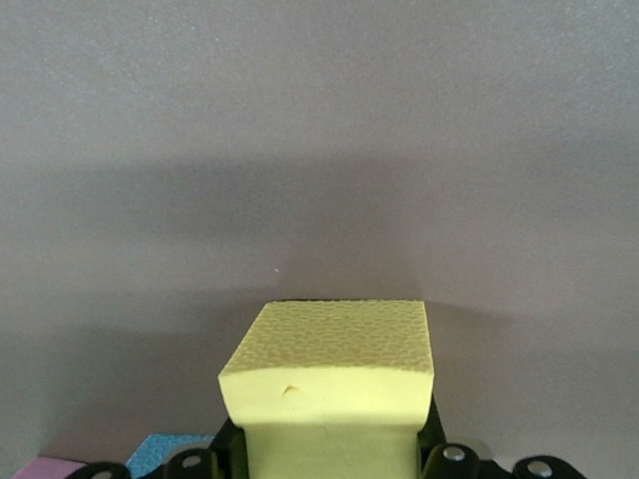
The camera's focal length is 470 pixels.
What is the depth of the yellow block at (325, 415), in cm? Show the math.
Physical size ≈ 5.4 cm
Edges: (229, 415), (426, 415)
Apparent size = 426 − 229 = 197 px
Depth = focal length × physical size / apparent size = 470 × 5.4 / 197 = 12.9 cm
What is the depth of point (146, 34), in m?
0.163
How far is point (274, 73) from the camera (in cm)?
16.1
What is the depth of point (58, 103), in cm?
17.4
